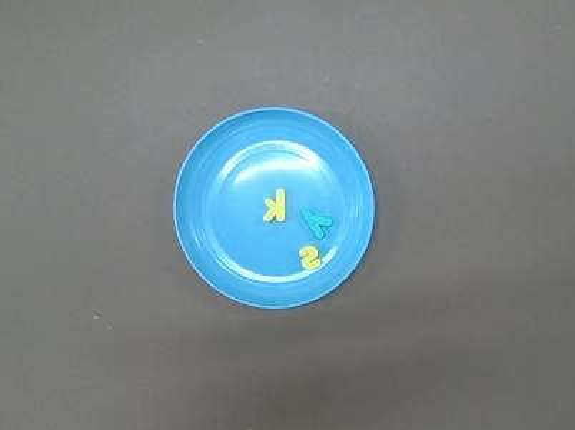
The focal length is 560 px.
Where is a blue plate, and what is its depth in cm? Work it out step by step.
Location: (275, 203)
Opposite edges: (273, 107), (273, 307)
Span in pixels = 307 - 107 = 200 px
Real span ≈ 19.7 cm
Distance = focal length * real span / span in pixels = 560 * 19.7 / 200 = 55.2 cm
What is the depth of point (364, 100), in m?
0.556
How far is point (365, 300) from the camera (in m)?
0.575
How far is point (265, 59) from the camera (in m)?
0.553
